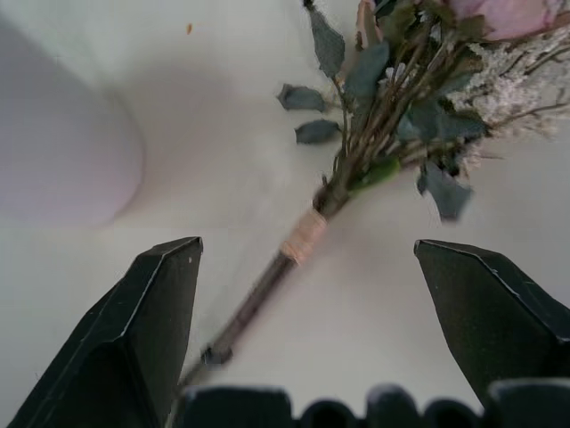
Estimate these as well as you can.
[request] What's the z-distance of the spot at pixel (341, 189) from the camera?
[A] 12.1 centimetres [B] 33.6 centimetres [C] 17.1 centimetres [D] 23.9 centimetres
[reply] C
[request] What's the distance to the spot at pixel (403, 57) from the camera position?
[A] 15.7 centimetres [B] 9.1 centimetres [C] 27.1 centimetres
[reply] A
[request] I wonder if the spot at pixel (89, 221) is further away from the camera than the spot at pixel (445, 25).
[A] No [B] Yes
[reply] B
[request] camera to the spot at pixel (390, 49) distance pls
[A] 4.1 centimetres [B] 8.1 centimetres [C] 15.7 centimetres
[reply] C
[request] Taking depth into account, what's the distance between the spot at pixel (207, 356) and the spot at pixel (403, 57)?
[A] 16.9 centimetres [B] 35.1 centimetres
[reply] A
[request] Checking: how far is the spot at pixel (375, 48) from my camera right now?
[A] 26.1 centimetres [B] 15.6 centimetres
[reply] B
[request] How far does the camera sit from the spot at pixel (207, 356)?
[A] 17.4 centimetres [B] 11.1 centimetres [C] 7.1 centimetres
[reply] A
